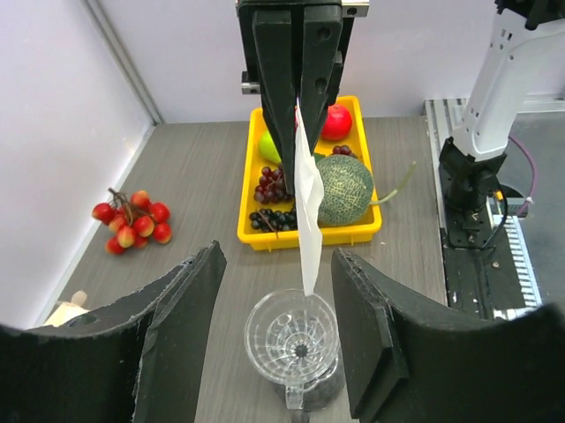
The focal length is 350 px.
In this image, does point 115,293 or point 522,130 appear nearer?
point 115,293

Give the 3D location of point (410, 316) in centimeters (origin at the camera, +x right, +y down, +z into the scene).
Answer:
(2.7, 2.2, 7.3)

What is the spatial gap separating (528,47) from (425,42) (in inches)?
15.33

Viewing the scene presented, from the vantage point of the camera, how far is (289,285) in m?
0.598

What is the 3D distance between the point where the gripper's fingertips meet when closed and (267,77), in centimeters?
12.6

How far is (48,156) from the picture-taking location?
676mm

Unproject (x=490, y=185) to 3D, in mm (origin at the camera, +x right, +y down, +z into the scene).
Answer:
(319, -43, 529)

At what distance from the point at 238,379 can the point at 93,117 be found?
650 millimetres

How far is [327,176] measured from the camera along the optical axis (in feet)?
1.763

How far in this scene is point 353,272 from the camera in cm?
10.9

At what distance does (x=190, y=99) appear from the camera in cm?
92.8

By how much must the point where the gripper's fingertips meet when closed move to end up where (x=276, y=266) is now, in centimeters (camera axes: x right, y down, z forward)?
(-0.8, 7.8, 47.5)

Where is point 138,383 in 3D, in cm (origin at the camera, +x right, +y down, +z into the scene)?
(-2.8, 3.2, 6.5)

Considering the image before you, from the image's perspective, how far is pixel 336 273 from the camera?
0.132m

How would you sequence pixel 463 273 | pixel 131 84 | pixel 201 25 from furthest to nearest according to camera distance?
pixel 131 84 → pixel 201 25 → pixel 463 273

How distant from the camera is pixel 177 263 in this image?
0.666 m

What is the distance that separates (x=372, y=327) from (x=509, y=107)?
0.479 meters

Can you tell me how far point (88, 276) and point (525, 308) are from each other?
0.768 metres

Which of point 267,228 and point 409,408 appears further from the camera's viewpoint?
point 267,228

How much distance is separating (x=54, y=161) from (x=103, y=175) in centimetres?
13.9

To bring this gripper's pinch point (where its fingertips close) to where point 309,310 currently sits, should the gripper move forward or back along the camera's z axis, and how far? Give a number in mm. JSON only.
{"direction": "forward", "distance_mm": 265}

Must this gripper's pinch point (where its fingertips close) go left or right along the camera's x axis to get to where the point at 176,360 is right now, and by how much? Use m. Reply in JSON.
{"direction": "left", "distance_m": 0.024}

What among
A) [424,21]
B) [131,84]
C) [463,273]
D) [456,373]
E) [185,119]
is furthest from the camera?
[185,119]

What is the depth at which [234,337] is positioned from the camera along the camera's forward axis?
0.559 m

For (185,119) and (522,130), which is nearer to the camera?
(522,130)

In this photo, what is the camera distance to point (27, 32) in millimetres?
628

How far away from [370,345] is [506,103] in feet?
1.546
